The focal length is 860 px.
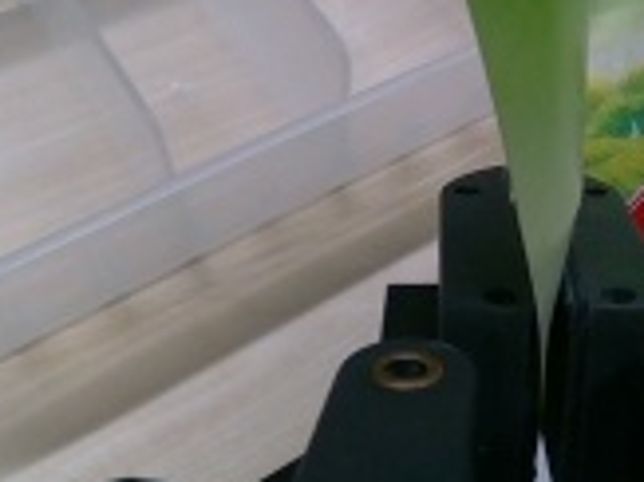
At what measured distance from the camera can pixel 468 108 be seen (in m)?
0.276

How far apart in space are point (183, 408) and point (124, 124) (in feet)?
0.271

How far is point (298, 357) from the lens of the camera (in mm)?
247

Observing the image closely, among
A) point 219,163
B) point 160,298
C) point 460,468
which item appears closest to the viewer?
point 460,468

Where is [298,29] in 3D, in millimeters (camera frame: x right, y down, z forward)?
(-6, -59, 246)

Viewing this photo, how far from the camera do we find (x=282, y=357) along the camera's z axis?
0.811ft

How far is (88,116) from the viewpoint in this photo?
0.292m

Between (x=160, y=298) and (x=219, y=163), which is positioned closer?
(x=219, y=163)

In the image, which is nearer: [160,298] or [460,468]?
[460,468]

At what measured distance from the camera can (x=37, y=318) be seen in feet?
0.774

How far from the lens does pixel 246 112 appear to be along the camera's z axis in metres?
0.294

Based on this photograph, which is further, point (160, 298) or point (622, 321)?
point (160, 298)

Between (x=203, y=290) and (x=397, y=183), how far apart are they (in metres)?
0.070

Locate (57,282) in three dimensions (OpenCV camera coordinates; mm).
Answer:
(-64, 10, 224)

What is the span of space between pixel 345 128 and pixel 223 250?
56 mm

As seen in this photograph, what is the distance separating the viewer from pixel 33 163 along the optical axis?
28.2 cm

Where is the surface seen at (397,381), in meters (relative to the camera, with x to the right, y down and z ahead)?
(0.007, 0.012, 0.074)

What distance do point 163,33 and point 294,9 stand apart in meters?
0.086

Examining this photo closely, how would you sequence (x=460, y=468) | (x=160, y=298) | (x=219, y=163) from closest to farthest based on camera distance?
(x=460, y=468)
(x=219, y=163)
(x=160, y=298)

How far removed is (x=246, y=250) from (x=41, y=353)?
0.063 metres

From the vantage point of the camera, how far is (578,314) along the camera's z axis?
81mm

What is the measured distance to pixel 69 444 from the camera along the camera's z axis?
23.6 cm
